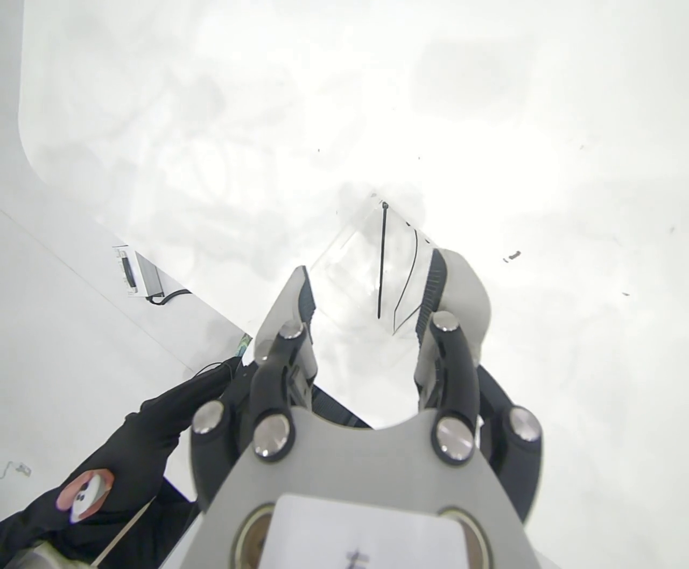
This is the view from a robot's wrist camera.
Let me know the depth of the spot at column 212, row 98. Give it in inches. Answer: 7.9
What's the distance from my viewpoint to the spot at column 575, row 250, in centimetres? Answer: 16.6
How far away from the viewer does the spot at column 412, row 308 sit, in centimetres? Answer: 20.3
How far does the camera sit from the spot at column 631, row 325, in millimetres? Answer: 169
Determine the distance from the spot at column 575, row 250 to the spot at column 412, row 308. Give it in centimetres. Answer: 12.1
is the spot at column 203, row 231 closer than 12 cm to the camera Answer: No.
